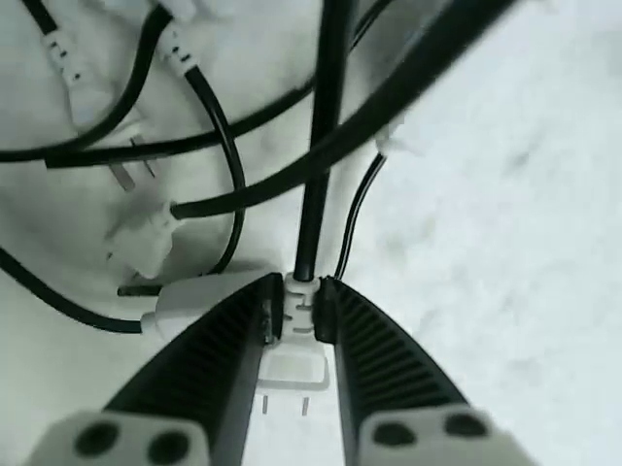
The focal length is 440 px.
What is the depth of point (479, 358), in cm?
19.9
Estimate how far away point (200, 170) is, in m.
0.16
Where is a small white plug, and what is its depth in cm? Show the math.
Position in the image: (141, 243)
Edges: (123, 223), (171, 247)
Size in pixels = √((171 - 123)² + (247 - 223)²) = 54 px
Actual size ≈ 2.0 cm
Distance = focal length × actual size / size in pixels = 440 × 2.0 / 54 = 16.3 cm
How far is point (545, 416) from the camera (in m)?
0.21
